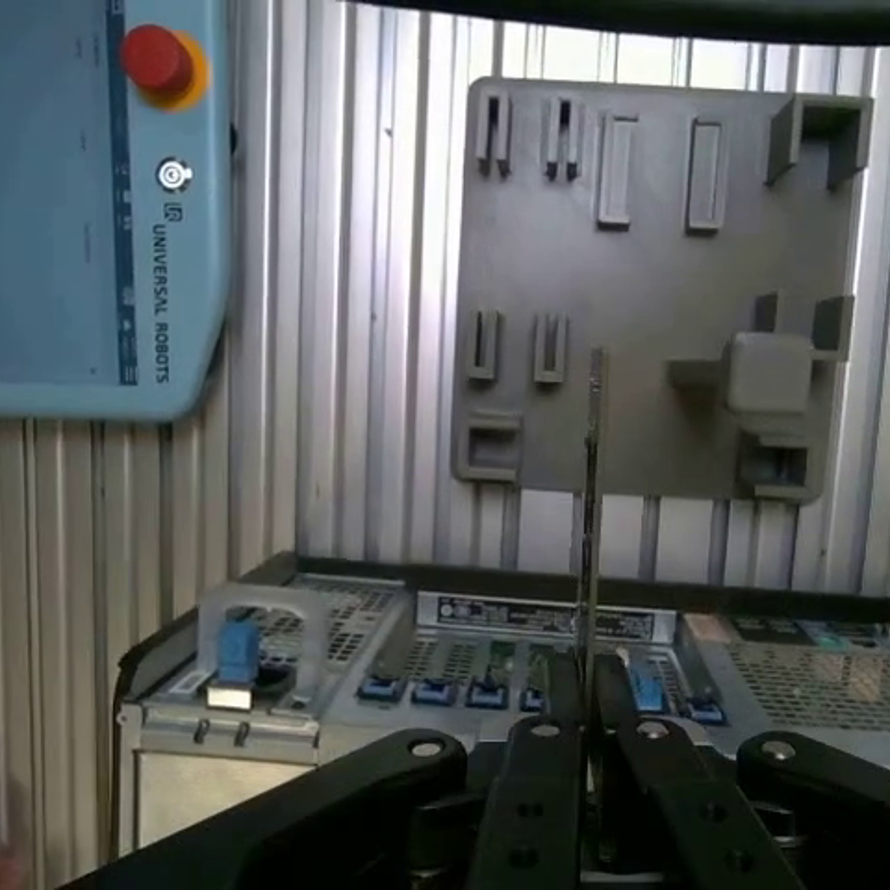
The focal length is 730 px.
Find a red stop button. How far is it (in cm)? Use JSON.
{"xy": [154, 60], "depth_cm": 33.4}
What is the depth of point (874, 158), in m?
0.391
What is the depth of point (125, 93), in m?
0.357
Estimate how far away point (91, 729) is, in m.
0.426
